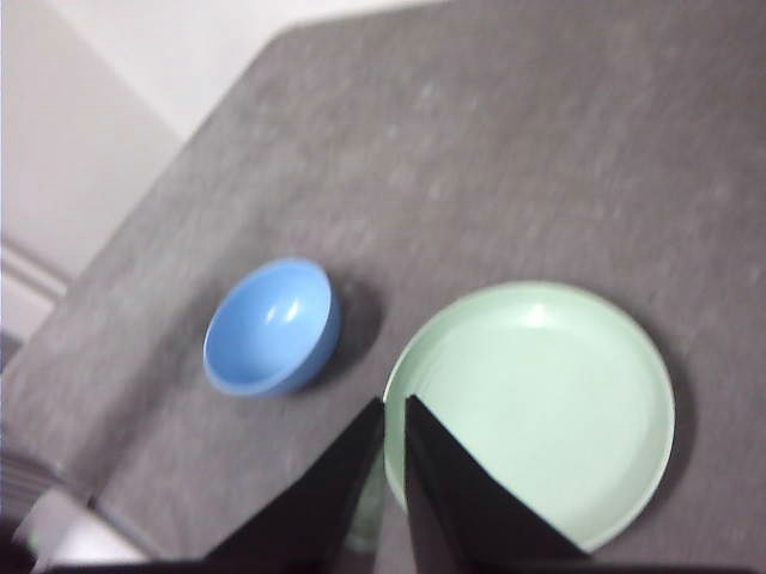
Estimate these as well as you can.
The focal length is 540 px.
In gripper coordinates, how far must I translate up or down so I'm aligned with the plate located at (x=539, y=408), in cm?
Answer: 14.6 centimetres down
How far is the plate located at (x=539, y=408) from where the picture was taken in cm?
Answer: 38.0 centimetres
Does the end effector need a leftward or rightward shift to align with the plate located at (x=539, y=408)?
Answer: Right
